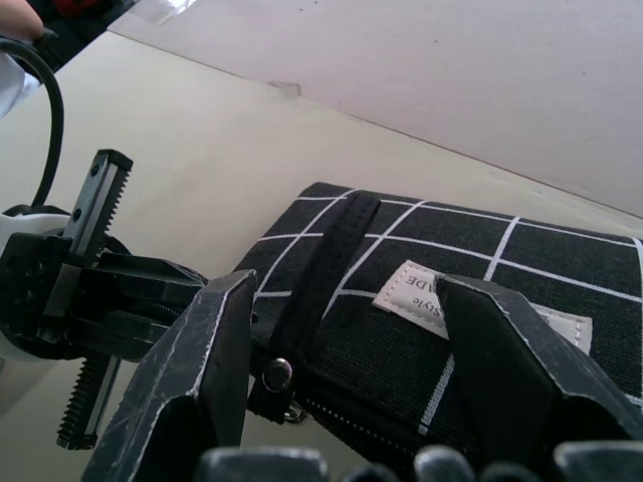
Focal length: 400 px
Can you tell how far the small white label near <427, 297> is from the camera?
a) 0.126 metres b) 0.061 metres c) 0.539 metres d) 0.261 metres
a
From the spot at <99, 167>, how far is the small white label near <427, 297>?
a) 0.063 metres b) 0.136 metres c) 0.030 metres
b
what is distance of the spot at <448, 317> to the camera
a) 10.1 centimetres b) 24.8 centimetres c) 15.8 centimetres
a
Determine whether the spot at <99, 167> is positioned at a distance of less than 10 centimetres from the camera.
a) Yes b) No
b
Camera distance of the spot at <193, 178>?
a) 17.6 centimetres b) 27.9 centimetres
b
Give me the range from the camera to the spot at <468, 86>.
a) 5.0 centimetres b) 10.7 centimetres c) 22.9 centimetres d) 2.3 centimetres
c
